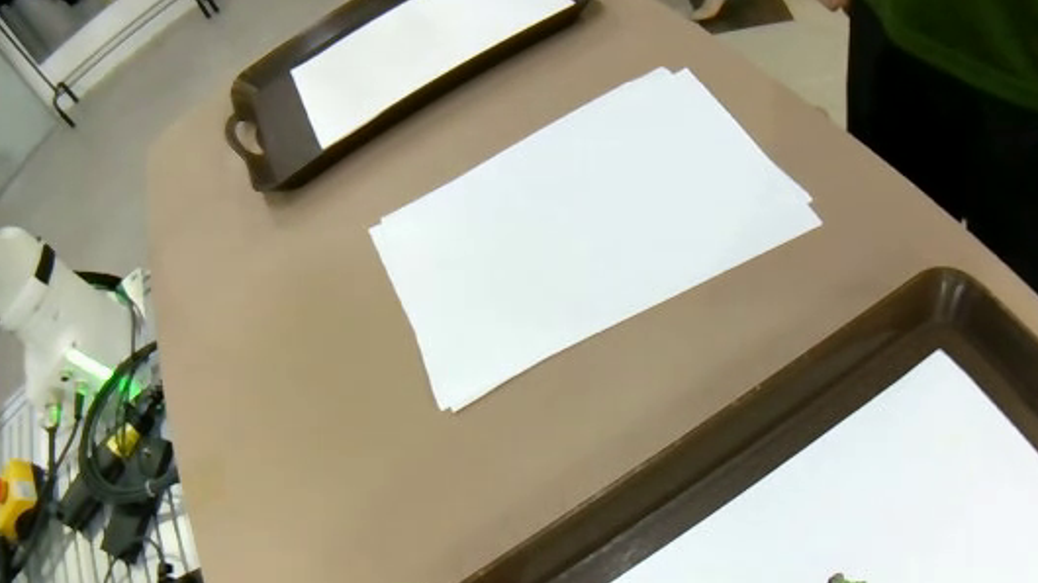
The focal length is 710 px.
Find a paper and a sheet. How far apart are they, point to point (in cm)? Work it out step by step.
Paper: pixel (923, 499), depth ~ 36.6 cm
Sheet: pixel (645, 192), depth ~ 52.1 cm
Difference in the image plane ~ 25.7 cm
Depth difference = 52.1 - 36.6 = 15.5 cm
Total distance = sqrt(difference in the image plane**2 + depth difference**2) = sqrt(25.7**2 + 15.5**2) = 30.0 cm
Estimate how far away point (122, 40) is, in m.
3.247
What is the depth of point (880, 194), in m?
0.476
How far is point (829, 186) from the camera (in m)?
0.489
